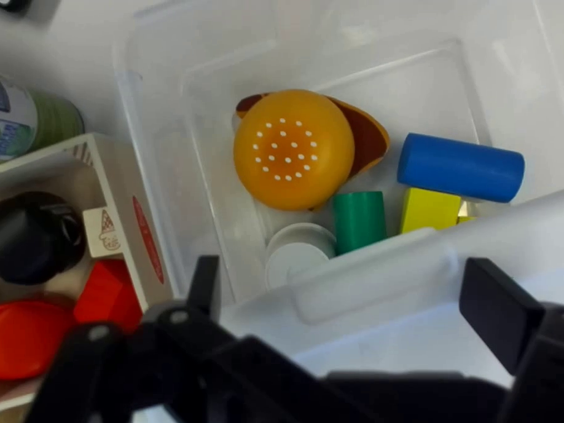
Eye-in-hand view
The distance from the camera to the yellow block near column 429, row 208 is 26 cm.
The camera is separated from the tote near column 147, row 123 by 20 cm.
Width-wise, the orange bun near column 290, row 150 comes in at 7 cm.
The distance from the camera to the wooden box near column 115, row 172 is 25 cm.
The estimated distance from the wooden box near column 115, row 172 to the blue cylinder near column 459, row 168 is 19 cm.
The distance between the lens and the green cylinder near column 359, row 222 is 25 cm.
